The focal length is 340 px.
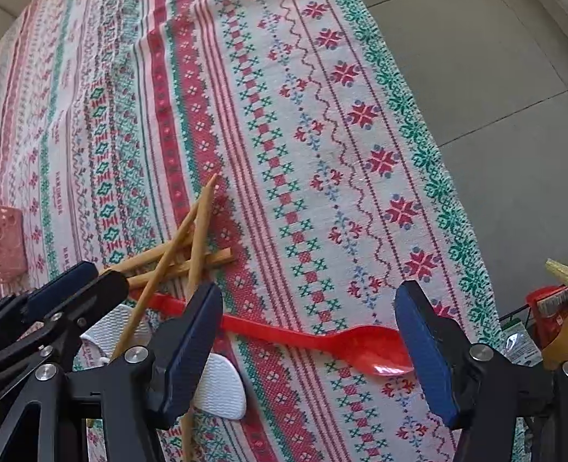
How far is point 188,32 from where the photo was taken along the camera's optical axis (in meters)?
0.218

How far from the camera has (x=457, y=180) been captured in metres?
0.444

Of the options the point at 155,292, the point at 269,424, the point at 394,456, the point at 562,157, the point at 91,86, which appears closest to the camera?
the point at 394,456

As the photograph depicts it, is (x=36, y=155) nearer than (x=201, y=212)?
No

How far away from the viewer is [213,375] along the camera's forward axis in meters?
0.193

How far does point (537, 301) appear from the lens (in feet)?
1.001

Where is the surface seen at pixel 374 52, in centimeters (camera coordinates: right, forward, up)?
(5.3, 17.5, 10.7)

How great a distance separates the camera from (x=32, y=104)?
1.002ft

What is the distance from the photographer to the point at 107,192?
0.234 meters

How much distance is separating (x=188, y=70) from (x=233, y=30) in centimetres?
4.4

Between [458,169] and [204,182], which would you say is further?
[458,169]

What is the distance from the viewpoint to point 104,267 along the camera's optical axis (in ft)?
0.757

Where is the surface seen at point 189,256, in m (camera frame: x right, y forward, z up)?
(-0.059, 0.205, -0.017)

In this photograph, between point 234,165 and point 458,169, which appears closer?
point 234,165

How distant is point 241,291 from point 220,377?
0.189 ft

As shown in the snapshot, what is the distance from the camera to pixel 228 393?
18.5 cm

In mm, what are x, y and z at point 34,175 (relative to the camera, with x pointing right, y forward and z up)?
(-263, 275, 51)

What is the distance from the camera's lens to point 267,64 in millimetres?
195

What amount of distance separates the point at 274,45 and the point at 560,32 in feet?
1.958

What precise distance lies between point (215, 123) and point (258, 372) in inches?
6.14

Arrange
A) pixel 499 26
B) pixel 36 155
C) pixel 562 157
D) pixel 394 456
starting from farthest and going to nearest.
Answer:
1. pixel 499 26
2. pixel 562 157
3. pixel 36 155
4. pixel 394 456

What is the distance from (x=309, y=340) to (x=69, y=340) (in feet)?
0.392

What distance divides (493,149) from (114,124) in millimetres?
495
